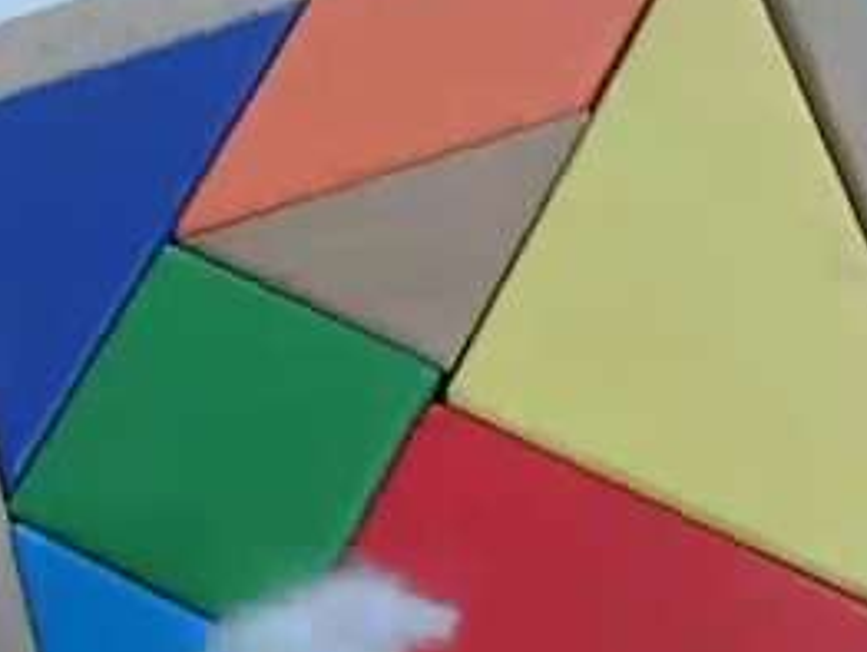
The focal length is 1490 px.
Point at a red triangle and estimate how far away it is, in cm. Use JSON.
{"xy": [650, 647], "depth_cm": 15.6}
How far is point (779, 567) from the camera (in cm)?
15.7
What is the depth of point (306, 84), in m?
0.175
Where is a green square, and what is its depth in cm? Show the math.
Pixel: (223, 425)
Opposite edges: (144, 580), (306, 306)
Apparent span = √((306 - 144)² + (580 - 306)²) = 318 px
Actual span ≈ 3.5 cm
Depth = focal length × actual span / apparent span = 1490 × 3.5 / 318 = 16.4 cm
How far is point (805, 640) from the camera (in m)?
0.154
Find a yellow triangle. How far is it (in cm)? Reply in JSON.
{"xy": [729, 326], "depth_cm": 16.4}
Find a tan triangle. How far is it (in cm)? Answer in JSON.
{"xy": [398, 246], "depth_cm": 16.9}
